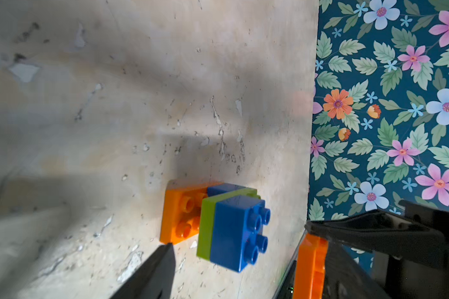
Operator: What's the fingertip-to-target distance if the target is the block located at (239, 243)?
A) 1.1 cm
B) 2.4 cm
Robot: B
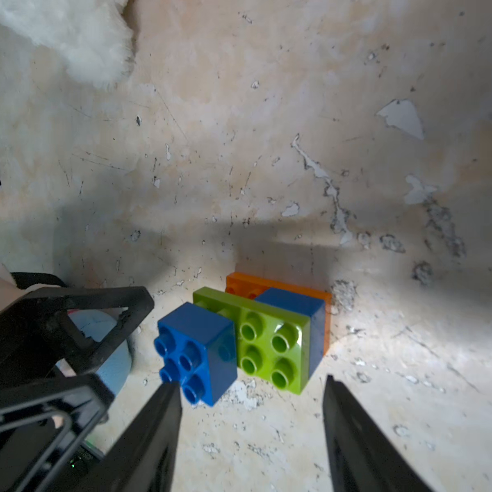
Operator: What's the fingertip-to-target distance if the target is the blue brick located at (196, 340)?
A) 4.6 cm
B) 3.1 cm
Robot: B
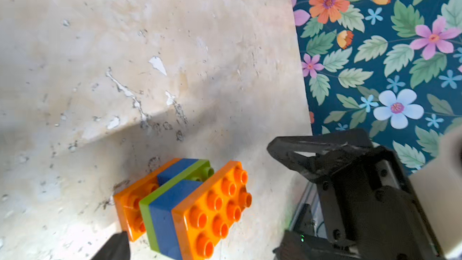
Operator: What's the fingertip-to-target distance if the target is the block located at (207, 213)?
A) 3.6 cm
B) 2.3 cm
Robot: A
